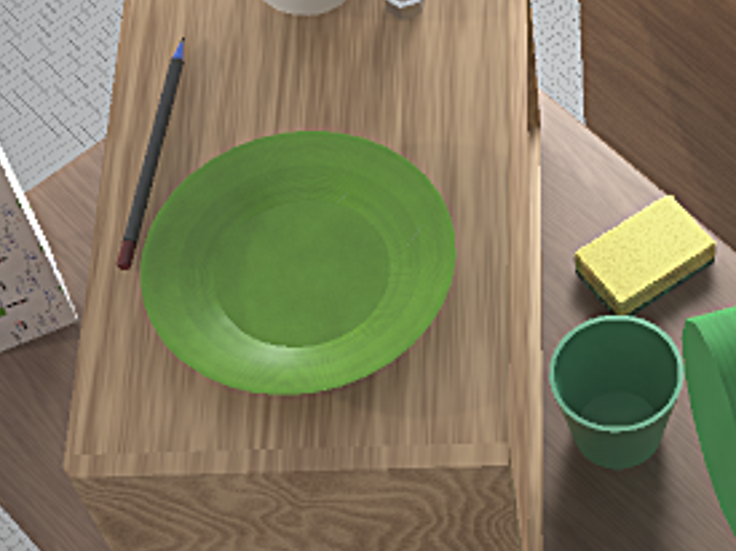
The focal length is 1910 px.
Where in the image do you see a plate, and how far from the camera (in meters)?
(298,263), 0.947 meters

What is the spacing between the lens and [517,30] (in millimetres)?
1251

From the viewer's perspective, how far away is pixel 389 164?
0.959 meters

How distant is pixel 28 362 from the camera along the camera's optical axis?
1389 millimetres

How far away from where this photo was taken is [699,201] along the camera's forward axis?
1.890 m

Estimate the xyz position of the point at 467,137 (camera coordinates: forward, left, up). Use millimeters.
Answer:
(982, -51, 70)

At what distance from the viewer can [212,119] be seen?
100.8 cm

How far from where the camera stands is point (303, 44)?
3.373ft

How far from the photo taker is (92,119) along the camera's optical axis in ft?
7.615

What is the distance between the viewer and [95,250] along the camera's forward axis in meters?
0.971

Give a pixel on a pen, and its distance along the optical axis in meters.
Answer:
[151, 159], 0.989 meters
